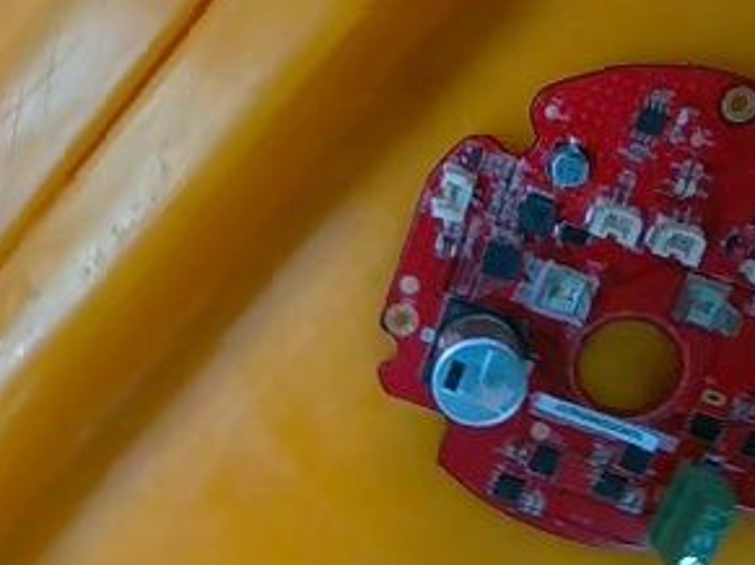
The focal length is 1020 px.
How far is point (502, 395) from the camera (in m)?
0.172
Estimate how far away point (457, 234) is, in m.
0.181
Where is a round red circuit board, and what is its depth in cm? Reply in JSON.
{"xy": [657, 314], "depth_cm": 18.2}
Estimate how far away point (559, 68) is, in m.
0.184
